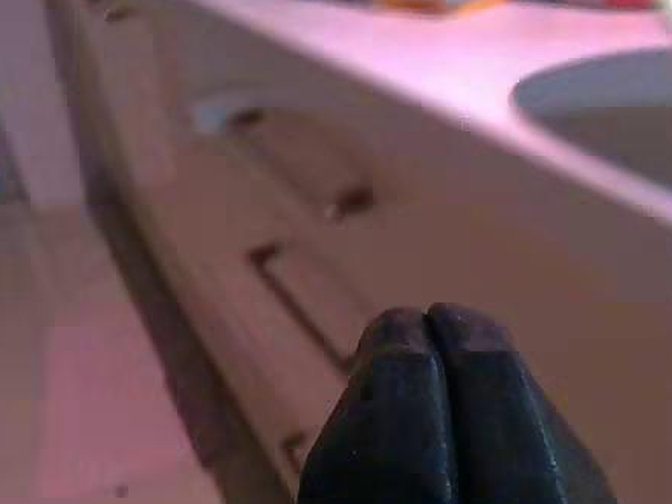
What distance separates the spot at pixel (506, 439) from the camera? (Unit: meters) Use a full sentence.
Relative to the camera, the spot at pixel (506, 439) sits at a depth of 0.063m.
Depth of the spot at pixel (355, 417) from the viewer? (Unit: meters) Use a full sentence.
The spot at pixel (355, 417) sits 0.069m from the camera.
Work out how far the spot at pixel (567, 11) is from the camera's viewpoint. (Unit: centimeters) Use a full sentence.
The camera sees the spot at pixel (567, 11) at a depth of 41.6cm.
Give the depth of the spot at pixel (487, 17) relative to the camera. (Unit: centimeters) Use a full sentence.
From the lens, the spot at pixel (487, 17) is about 41.1cm away.
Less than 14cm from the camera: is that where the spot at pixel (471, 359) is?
yes
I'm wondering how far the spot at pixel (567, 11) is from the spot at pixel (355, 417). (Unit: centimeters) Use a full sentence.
From the spot at pixel (355, 417) to the spot at pixel (567, 11) it is 42.0cm.
